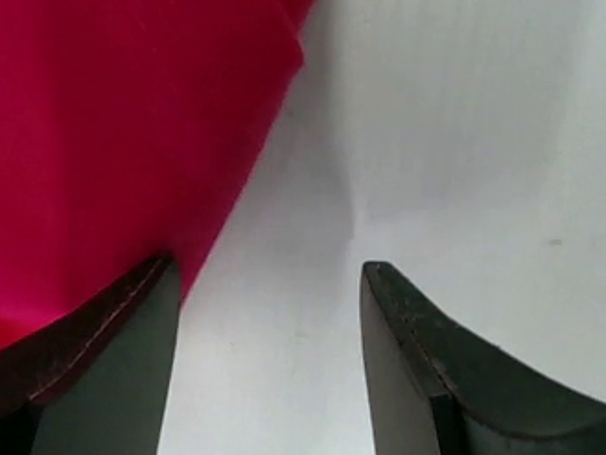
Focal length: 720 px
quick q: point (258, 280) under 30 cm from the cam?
Yes.
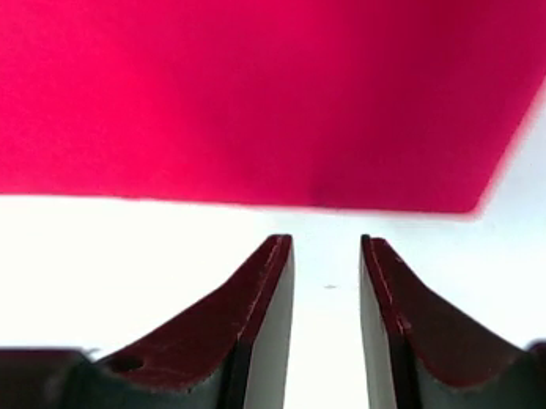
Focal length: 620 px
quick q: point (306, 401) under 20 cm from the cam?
No.
